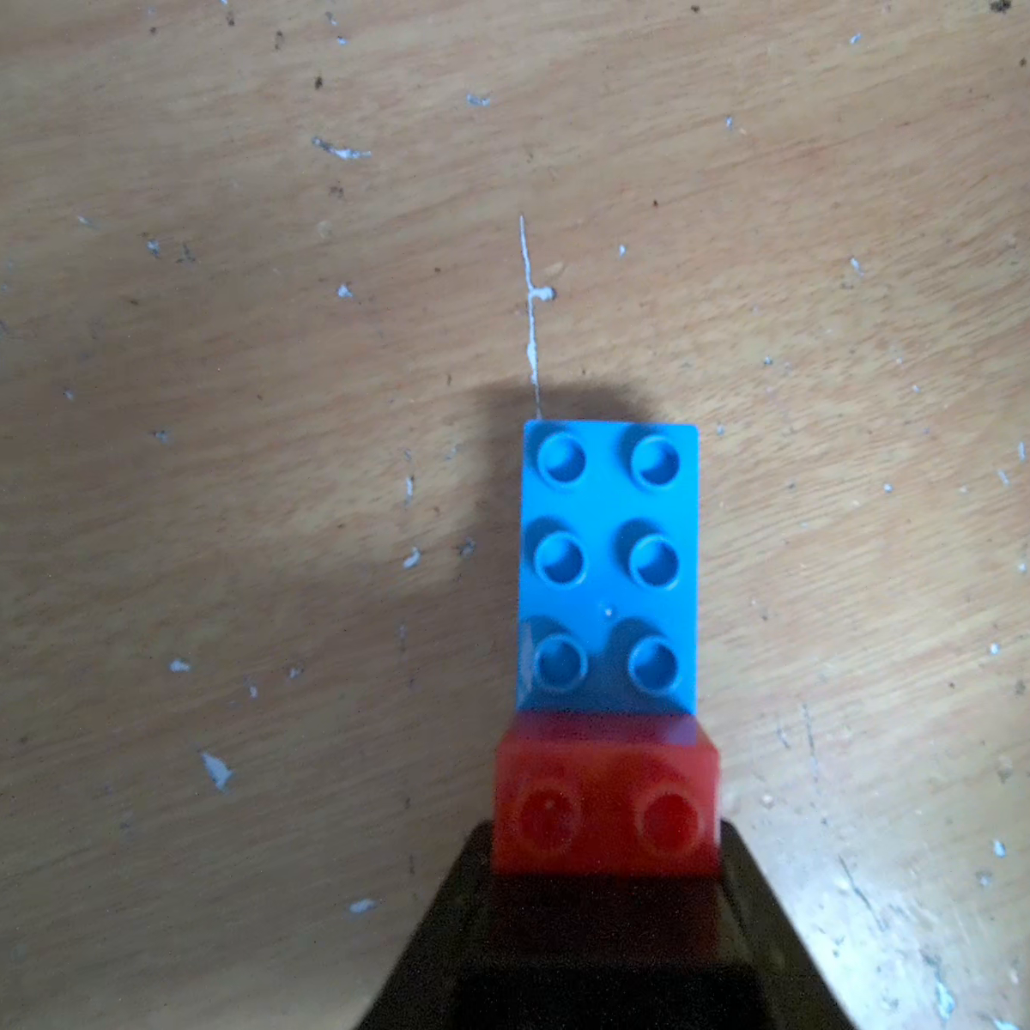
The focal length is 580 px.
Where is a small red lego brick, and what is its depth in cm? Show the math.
Pixel: (603, 784)
Edge pixels: (494, 791), (716, 797)
Apparent size = √((716 - 494)² + (797 - 791)²) = 222 px
Real size ≈ 3.1 cm
Distance from the camera = focal length × real size / apparent size = 580 × 3.1 / 222 = 8.1 cm
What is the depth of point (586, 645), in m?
0.10
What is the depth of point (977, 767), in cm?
11.9
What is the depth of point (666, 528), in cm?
10.1
